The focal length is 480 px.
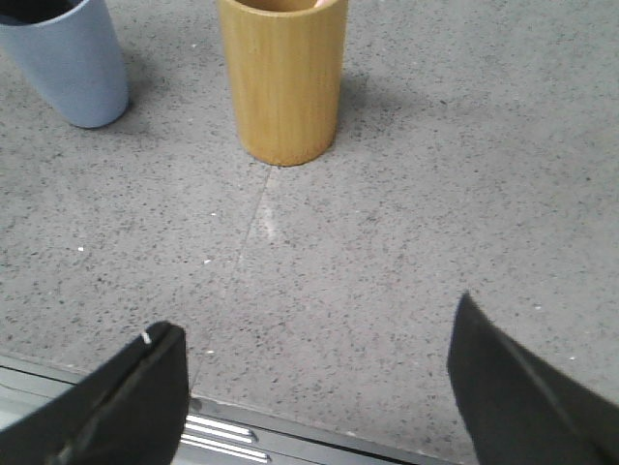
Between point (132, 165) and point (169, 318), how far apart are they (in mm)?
133

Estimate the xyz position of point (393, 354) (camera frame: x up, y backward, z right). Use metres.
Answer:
(-0.082, -0.294, 0.053)

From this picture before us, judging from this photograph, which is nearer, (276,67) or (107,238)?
(276,67)

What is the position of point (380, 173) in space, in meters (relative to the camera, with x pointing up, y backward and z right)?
(0.037, -0.367, 0.057)

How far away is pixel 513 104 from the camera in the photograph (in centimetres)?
40.7

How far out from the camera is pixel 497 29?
18.05 inches

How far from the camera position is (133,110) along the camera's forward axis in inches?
15.88

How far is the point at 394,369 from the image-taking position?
28.9 cm

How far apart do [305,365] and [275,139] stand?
0.520 feet

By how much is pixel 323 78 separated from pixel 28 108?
0.263m

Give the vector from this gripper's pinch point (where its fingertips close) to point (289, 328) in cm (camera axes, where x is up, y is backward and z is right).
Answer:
(-3.6, -18.6, -1.4)

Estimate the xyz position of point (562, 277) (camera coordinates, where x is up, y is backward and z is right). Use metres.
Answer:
(-0.037, -0.321, 0.171)

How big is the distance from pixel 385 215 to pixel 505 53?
216 millimetres

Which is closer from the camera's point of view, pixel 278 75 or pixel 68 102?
pixel 278 75

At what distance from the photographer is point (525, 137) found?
387 mm

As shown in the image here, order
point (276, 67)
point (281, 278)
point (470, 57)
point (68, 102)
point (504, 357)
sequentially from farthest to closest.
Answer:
point (470, 57)
point (68, 102)
point (281, 278)
point (276, 67)
point (504, 357)

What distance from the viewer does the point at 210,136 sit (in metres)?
0.388

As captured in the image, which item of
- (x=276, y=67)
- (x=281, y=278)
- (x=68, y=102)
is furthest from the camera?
(x=68, y=102)

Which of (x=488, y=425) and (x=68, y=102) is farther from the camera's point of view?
(x=68, y=102)

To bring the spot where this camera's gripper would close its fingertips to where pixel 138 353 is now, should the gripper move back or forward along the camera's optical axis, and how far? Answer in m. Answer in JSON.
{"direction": "back", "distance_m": 0.022}

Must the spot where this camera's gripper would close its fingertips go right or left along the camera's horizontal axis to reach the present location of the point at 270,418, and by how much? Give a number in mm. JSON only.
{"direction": "left", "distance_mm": 24}

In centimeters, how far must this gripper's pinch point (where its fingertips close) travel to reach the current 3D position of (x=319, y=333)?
18.9

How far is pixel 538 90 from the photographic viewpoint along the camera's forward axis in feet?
1.362

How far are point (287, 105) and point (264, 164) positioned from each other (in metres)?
0.068

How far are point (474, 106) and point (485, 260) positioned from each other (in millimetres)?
147

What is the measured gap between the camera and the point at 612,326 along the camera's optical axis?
303 mm

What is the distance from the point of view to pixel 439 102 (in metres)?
0.408
